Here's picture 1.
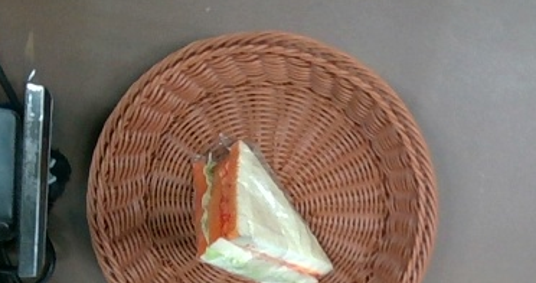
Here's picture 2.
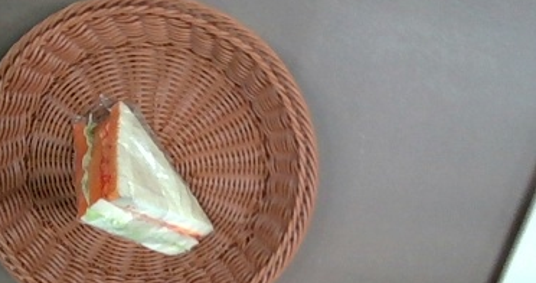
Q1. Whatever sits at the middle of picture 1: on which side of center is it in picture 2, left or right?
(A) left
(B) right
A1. A

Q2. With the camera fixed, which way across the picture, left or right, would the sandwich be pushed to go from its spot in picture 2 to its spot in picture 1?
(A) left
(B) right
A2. B

